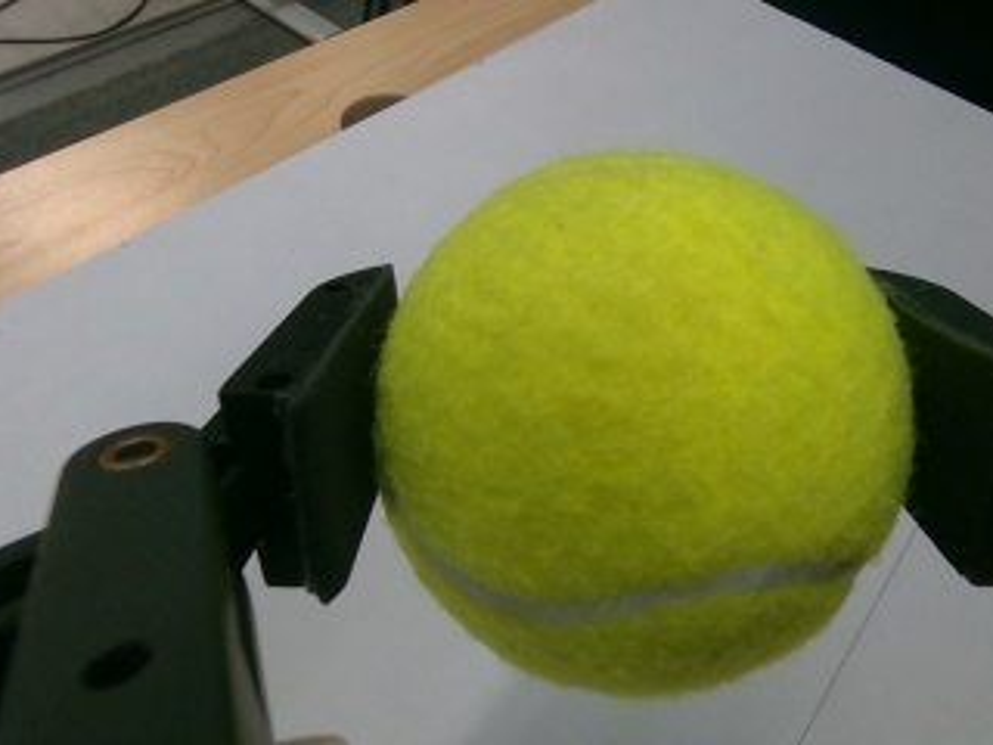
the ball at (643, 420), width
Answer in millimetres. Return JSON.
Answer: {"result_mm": 67}
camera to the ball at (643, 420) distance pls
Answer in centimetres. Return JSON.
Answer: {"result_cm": 7.0}
